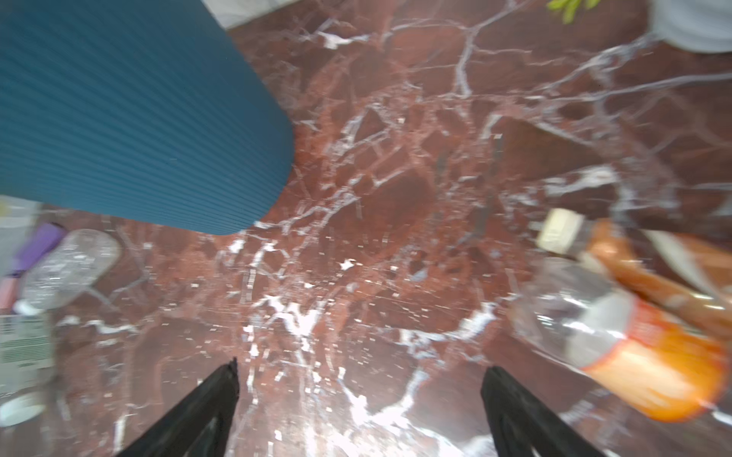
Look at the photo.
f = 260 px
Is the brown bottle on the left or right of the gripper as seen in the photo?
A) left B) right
B
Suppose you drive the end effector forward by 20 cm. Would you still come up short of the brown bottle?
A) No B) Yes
A
